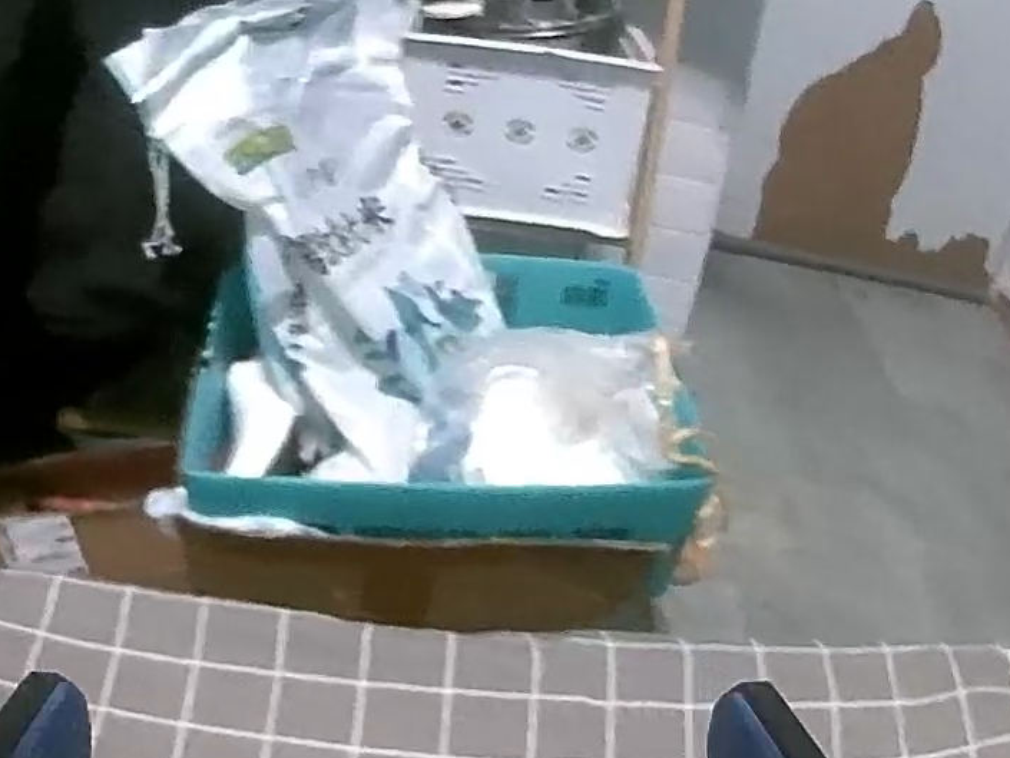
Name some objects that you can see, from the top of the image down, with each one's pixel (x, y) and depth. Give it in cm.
1. teal plastic bin: [532, 291], 74.6 cm
2. white plastic bag: [517, 406], 59.7 cm

